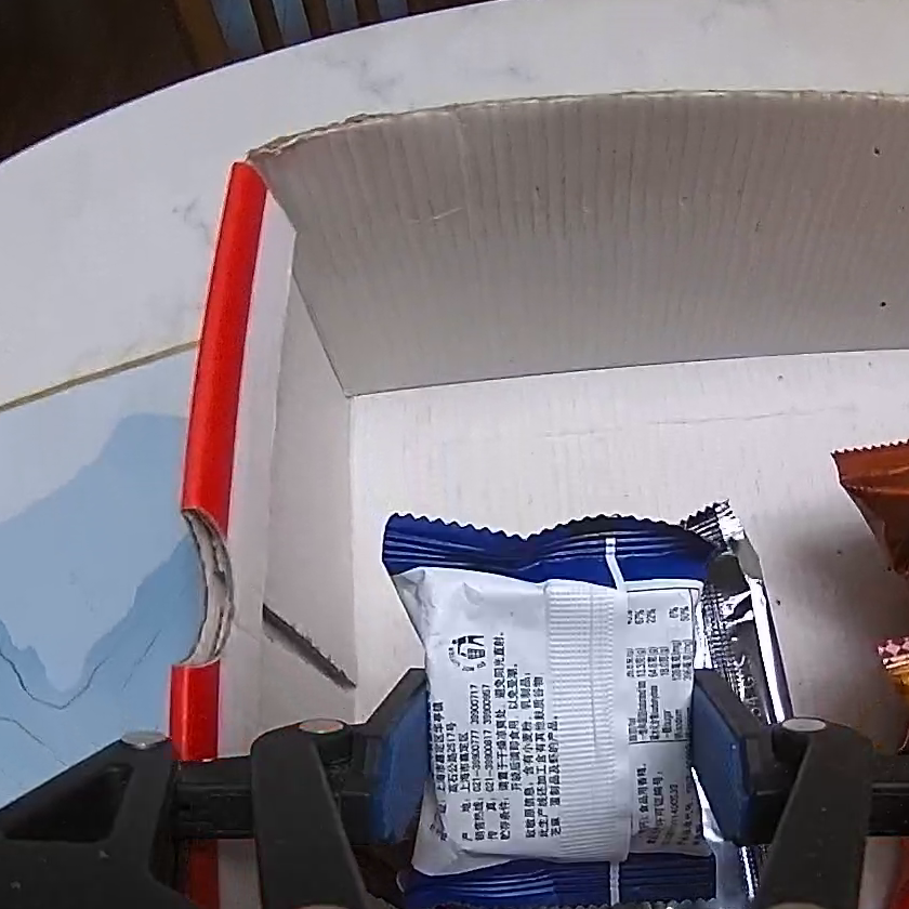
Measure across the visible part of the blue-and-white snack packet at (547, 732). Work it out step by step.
Actual size: about 6.1 cm
Edges: (546, 858), (549, 530)
Apparent size = sqrt((549 - 546)^2 + (858 - 530)^2) = 328 px
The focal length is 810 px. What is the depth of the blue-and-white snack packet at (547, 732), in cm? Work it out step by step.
Depth = focal length * actual size / apparent size = 810 * 6.1 / 328 = 15.1 cm
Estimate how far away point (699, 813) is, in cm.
14.1
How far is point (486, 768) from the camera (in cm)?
13.9
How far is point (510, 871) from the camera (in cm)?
13.9
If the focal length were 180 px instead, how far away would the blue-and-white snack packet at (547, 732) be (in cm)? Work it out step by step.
Depth = focal length * actual size / apparent size = 180 * 6.1 / 328 = 3.3 cm
